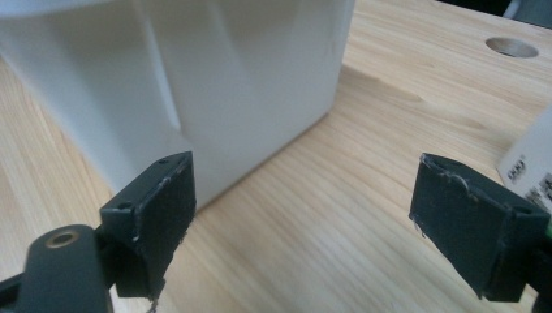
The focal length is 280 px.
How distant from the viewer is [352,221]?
0.16 m

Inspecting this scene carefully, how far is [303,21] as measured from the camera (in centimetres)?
13.8

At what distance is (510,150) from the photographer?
0.18 m

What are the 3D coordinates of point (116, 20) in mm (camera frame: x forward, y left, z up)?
(77, 44, 37)

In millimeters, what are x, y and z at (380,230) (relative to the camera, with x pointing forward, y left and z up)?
(156, -58, -41)

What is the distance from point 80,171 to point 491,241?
0.698 feet

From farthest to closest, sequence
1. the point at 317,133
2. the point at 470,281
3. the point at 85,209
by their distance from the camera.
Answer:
the point at 317,133
the point at 85,209
the point at 470,281

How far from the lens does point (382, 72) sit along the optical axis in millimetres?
269

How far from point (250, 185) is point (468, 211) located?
12.2cm

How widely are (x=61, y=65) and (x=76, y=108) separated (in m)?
0.01

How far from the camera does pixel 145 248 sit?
0.07 m

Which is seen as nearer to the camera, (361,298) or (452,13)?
(361,298)

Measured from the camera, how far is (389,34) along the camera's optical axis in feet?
1.08

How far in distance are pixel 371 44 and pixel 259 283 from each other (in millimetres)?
276

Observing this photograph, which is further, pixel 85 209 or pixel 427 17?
pixel 427 17

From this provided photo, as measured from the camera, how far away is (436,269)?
5.55 inches

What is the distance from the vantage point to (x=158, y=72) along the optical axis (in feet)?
0.31

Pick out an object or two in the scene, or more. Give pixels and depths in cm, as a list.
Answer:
- box (228,78): 11.9 cm
